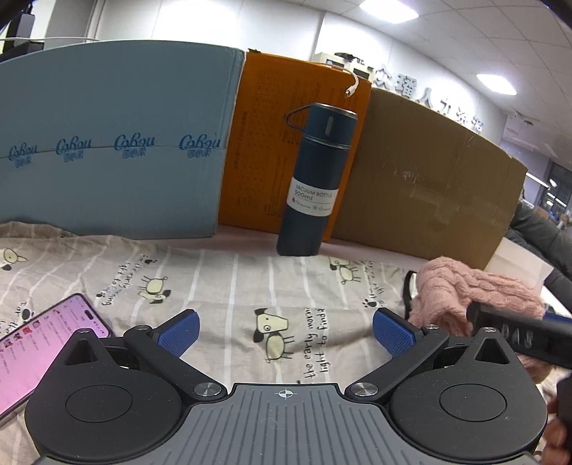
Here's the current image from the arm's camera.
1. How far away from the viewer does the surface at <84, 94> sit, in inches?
About 8.2 inches
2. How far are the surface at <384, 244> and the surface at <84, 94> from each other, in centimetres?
About 54.0 centimetres
